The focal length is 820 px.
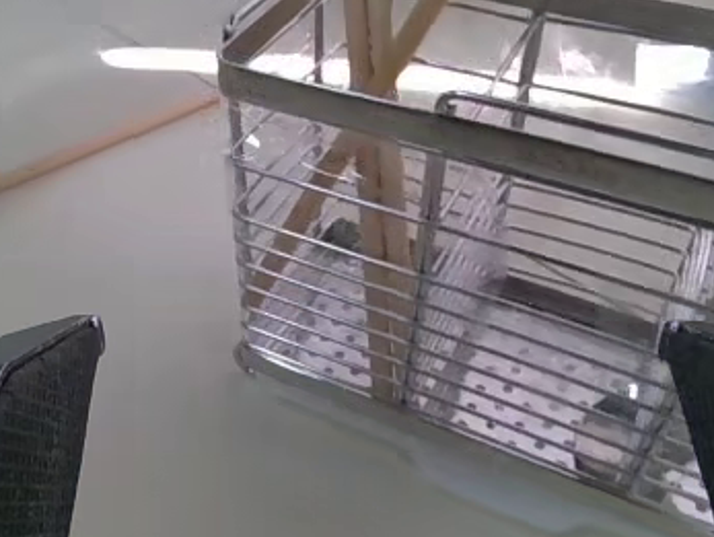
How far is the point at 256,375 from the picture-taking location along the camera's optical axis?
32.0cm

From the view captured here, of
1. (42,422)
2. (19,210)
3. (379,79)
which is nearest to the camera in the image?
(42,422)

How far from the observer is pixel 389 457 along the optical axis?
0.964 ft

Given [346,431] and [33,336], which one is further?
[346,431]

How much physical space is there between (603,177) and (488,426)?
126 millimetres

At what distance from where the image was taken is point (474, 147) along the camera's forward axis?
19.7cm

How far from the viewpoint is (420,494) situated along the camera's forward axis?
0.28 metres

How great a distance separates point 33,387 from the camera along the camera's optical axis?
0.252 ft

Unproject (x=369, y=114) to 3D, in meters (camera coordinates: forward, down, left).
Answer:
(0.202, -0.038, -0.003)

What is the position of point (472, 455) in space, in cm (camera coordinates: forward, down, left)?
(29.1, 6.6, -4.0)

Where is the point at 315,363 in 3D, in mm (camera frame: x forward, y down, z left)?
(315, 37, 16)

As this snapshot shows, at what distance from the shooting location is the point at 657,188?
0.19 metres

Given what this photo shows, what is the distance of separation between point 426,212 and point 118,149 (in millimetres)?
256

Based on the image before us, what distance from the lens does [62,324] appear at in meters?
0.09

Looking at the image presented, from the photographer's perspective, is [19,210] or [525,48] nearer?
[525,48]

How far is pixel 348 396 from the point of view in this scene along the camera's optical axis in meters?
0.31

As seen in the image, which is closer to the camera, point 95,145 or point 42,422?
point 42,422

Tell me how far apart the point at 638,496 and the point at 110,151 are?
1.001 feet

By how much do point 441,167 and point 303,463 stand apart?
0.13 meters

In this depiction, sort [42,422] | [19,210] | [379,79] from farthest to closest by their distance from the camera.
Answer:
[19,210] → [379,79] → [42,422]

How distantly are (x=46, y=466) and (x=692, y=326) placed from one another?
0.08 m

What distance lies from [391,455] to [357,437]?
0.048 ft

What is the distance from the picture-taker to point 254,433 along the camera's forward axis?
299 mm
